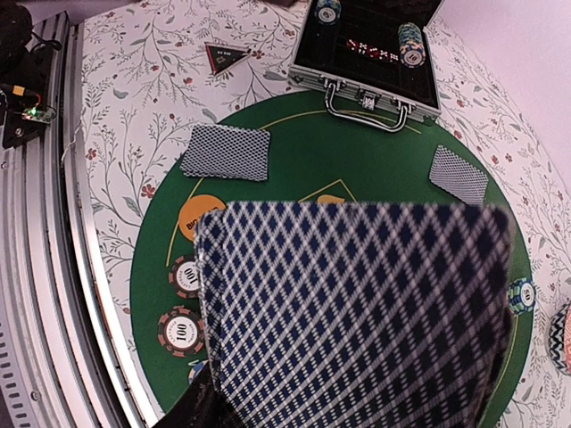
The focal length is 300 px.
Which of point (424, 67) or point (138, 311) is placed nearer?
point (138, 311)

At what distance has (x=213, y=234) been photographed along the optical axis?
0.067 m

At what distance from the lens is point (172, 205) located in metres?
0.285

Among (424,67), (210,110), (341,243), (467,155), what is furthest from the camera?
(424,67)

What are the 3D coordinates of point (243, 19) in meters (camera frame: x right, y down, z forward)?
(-0.069, -0.303, 0.408)

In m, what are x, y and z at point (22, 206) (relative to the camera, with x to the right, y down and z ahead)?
(-0.303, -0.007, 0.256)

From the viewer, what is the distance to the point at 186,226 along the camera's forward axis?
0.277 m

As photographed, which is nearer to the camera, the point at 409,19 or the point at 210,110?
the point at 210,110

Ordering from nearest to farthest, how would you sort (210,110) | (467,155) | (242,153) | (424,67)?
(242,153) → (210,110) → (467,155) → (424,67)

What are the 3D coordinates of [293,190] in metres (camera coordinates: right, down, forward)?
(0.007, -0.022, 0.309)

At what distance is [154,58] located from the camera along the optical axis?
1.167 ft

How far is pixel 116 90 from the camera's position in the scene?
0.328 meters

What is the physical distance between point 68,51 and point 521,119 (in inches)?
31.98

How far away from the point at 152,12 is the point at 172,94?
213 millimetres

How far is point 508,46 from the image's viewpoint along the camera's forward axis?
0.412m

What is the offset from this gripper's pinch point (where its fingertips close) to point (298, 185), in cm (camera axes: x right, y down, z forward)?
(1.0, -8.0, 21.8)

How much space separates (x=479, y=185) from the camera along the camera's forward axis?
1.140 feet

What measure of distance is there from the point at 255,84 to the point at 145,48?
7.06 inches

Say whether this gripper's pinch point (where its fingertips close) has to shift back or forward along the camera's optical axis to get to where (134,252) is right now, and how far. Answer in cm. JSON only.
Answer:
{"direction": "forward", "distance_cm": 17.0}

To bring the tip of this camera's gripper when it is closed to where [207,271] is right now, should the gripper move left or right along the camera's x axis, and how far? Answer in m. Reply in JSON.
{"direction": "left", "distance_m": 0.020}

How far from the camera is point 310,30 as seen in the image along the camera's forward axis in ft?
1.269

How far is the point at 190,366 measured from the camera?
23.4 centimetres

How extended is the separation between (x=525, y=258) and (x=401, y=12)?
43.1 centimetres

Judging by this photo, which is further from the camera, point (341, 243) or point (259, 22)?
point (259, 22)

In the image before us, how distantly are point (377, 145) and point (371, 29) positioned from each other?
234mm

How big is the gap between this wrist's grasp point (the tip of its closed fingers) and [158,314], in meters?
0.197

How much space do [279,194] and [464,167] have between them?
0.249m
